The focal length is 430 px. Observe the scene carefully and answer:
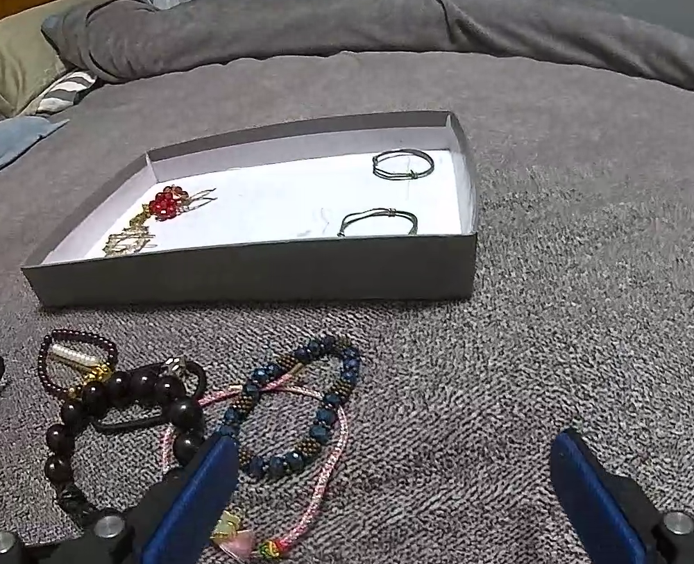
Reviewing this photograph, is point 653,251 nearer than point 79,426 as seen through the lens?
No

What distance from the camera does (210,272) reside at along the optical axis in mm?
207

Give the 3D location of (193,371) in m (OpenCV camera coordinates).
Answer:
(-0.069, 0.039, 0.180)

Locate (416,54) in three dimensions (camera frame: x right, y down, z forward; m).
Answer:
(0.111, -0.400, 0.666)

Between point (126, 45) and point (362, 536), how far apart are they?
3.970 feet

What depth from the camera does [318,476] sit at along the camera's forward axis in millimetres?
142

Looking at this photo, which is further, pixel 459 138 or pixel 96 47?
pixel 96 47

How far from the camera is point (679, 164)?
0.304 metres

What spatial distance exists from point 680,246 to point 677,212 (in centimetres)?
5.1

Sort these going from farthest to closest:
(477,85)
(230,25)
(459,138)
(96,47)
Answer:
(96,47) > (230,25) > (477,85) > (459,138)

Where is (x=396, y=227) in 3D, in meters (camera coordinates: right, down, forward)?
(0.029, -0.032, 0.250)

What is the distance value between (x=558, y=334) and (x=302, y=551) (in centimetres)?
13.6

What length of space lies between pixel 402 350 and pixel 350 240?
0.170 ft

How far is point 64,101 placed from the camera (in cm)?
87.8

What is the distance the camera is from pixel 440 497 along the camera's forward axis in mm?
132

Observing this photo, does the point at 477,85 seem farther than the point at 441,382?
Yes

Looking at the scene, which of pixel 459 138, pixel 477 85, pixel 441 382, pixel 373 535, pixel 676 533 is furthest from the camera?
pixel 477 85

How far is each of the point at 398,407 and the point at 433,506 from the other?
0.130 feet

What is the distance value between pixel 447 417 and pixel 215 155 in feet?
1.044

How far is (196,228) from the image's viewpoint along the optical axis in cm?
29.7

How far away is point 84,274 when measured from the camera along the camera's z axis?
221 mm

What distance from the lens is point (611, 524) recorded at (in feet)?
0.210

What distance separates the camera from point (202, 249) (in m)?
0.197
